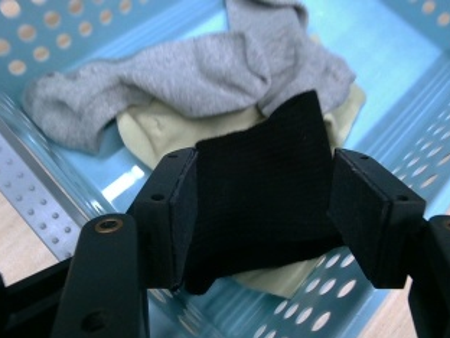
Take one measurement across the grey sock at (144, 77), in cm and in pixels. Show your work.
Real size ~ 18.5 cm
Opposite edges: (22, 98), (325, 48)
Apparent size = sqrt((325 - 22)**2 + (98 - 48)**2) = 307 px
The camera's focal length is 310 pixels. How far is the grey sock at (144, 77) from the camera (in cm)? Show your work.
Distance from the camera = focal length * real size / apparent size = 310 * 18.5 / 307 = 18.7 cm
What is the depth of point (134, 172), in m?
0.19
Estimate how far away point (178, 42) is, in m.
0.21
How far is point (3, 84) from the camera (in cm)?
17.4
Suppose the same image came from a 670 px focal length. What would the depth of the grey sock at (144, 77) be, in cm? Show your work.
Distance from the camera = focal length * real size / apparent size = 670 * 18.5 / 307 = 40.4 cm
